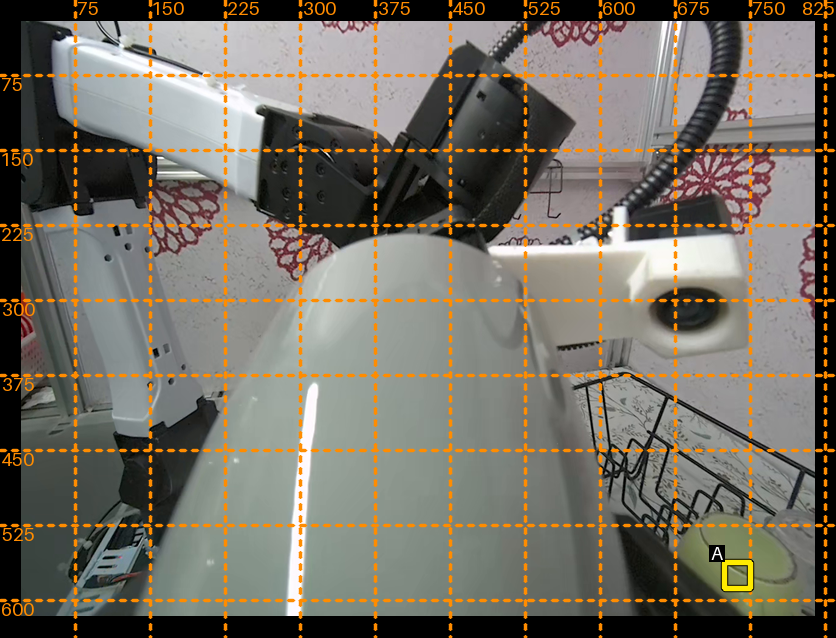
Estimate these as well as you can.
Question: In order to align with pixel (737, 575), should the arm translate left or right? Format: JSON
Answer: {"answer": "right"}

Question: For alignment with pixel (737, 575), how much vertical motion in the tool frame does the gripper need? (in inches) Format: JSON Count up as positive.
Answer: {"up_in": -7.2}

